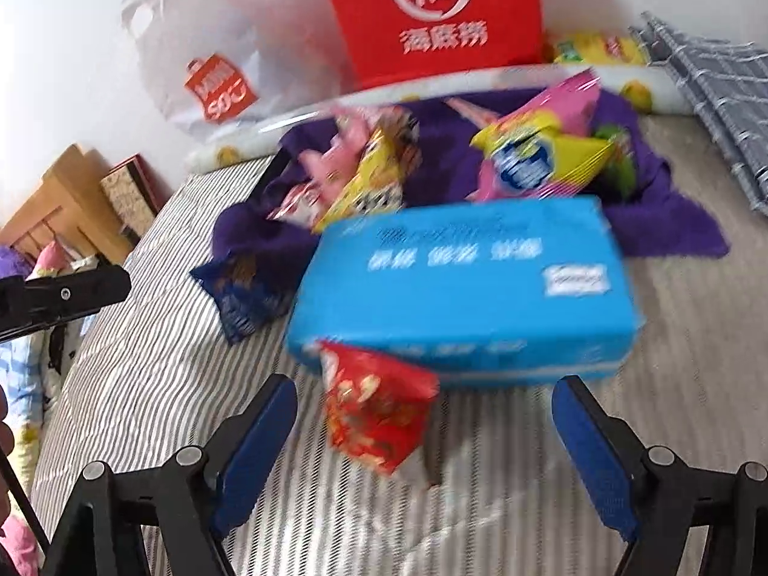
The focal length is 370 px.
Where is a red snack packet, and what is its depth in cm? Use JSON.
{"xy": [377, 396], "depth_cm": 14.0}
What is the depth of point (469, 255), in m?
0.166
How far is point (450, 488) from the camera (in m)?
0.156
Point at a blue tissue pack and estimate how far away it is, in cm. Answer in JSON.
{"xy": [498, 292], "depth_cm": 15.2}
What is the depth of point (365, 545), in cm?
14.3
